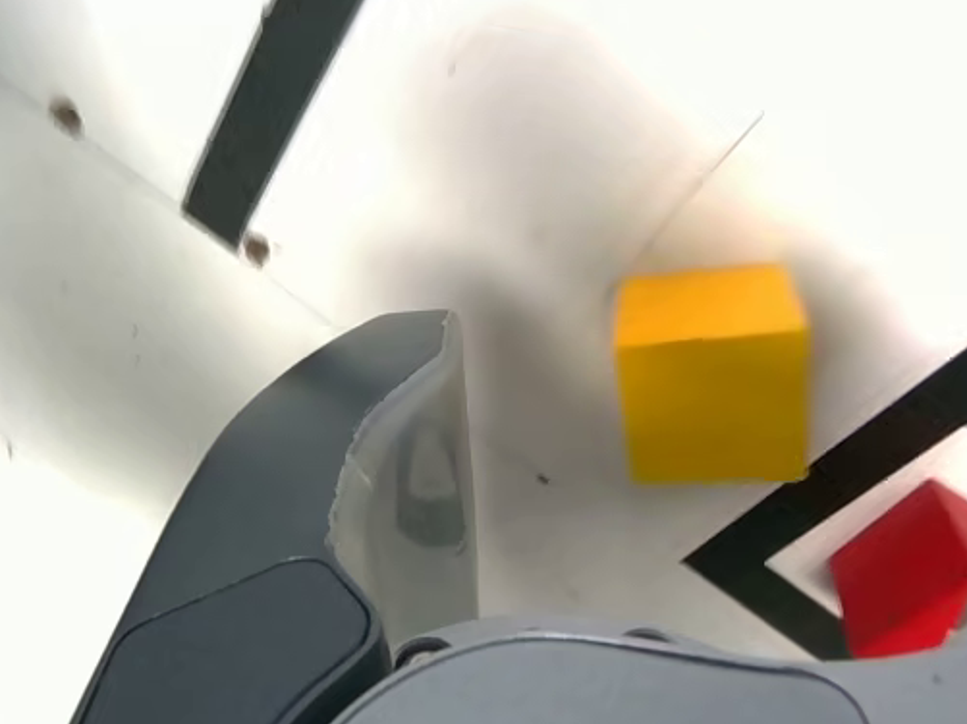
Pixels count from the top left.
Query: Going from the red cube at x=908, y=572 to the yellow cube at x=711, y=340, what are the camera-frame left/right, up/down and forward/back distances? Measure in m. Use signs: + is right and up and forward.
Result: (-0.064, +0.058, -0.034)
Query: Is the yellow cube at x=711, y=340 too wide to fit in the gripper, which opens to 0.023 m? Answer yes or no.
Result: yes
